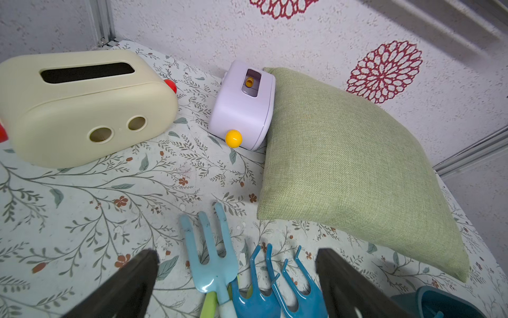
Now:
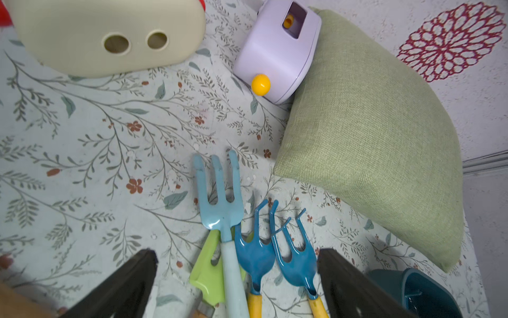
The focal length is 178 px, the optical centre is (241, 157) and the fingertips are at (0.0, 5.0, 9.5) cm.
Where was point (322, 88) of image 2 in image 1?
[286, 131]
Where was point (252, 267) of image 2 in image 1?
out of view
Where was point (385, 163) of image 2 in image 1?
[357, 185]
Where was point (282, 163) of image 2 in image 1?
[264, 206]
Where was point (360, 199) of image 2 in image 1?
[348, 223]
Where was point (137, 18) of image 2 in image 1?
[117, 111]
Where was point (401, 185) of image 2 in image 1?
[380, 202]
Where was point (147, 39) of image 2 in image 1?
[128, 124]
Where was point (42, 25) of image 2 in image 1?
[35, 135]
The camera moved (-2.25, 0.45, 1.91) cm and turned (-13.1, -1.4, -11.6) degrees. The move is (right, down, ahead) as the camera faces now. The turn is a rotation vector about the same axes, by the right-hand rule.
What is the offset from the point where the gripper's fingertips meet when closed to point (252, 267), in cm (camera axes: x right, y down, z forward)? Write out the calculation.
Match in image 1: out of view, so can't triangulate
Estimated depth ≈ 22.6 cm
Right of the camera ≈ 1.3 cm
Down from the camera ≈ 13.1 cm
Offset = (right, down, depth) - fingertips = (1.3, 13.1, 22.6) - (0.0, 5.0, 9.5) = (1.3, 8.1, 13.1) cm
Would closing now pinch that exact spot? no
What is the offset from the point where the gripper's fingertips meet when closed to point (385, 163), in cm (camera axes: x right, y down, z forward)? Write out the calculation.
Match in image 1: (357, 185)
Lens distortion: small
Without the rotation = (357, 185) rotated by (13.1, 1.4, 11.6) degrees = (356, 167)
Shift in x = 356 - 385 = -29 px
Pixels from centre = 356 - 241 = 115 px
Depth = (focal length * move right - pixels from centre * move ahead) / shift = (178 * (-2.25) - 115 * 1.91) / (-29) = (-400.5 - 219.65) / (-29) = -620.15 / (-29) = 21.4 cm
Right of the camera = (x - centre x) * depth / focal length = (385 - 241) * 21.4 / 178 = 17.3 cm
Down from the camera = (y - centre y) * depth / focal length = (163 - 157) * 21.4 / 178 = 0.7 cm
Offset = (right, down, depth) - fingertips = (17.3, 0.7, 21.4) - (0.0, 5.0, 9.5) = (17.3, -4.3, 11.9) cm
Would closing now pinch that exact spot? no
